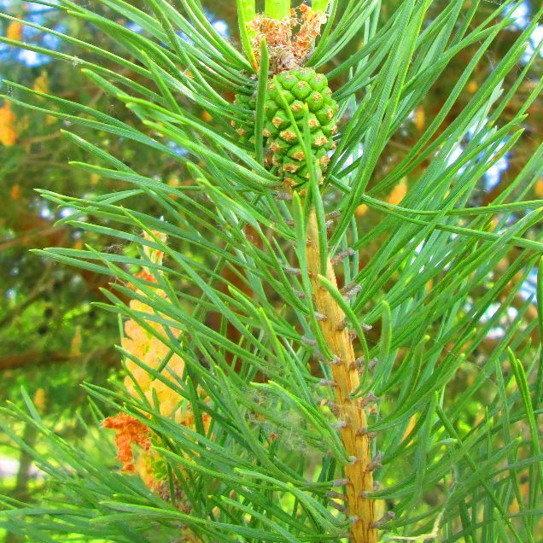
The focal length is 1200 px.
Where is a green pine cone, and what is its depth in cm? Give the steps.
Pixel: (290, 122)
Opposite edges: (296, 190), (301, 67)
Size in pixels = √((301 − 296)² + (190 − 67)²) = 123 px
Actual size ≈ 2.5 cm
Depth = focal length × actual size / size in pixels = 1200 × 2.5 / 123 = 24.4 cm
